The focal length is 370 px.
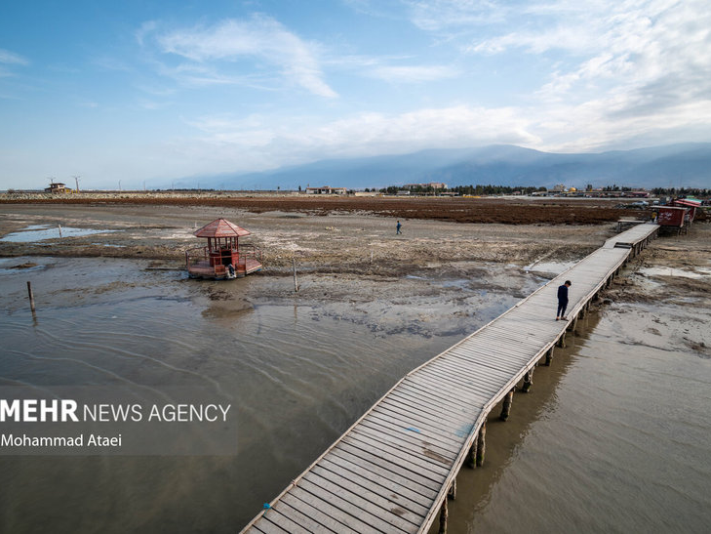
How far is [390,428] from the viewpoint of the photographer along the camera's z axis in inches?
314

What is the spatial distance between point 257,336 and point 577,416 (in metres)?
10.9

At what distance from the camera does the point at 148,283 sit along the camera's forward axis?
2183cm

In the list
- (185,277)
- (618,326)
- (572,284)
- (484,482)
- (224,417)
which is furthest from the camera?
(185,277)

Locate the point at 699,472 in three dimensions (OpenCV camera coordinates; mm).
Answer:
(7462, 4441, 7944)

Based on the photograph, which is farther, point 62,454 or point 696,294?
point 696,294

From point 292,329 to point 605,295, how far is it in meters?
17.3

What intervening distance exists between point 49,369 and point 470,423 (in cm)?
1288

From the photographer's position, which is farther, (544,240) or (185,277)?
(544,240)

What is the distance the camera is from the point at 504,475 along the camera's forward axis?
796 centimetres

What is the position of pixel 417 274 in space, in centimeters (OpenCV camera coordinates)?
(413, 52, 2436)

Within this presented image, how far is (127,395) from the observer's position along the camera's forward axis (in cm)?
1049

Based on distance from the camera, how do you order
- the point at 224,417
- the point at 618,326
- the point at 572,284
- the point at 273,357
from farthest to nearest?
1. the point at 572,284
2. the point at 618,326
3. the point at 273,357
4. the point at 224,417

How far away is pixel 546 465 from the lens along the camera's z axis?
820 centimetres

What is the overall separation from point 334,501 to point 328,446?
8.39 ft

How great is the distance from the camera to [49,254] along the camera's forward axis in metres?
29.9

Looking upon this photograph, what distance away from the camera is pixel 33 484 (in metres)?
7.60

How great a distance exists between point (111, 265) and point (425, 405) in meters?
26.3

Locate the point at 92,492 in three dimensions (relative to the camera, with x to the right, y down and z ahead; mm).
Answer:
(-5297, 4536, 7461)

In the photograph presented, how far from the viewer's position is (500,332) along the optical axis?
13.1 meters

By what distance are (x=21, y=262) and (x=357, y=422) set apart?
102ft

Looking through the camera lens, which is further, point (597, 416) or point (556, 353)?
point (556, 353)

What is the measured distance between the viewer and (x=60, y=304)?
59.0 feet
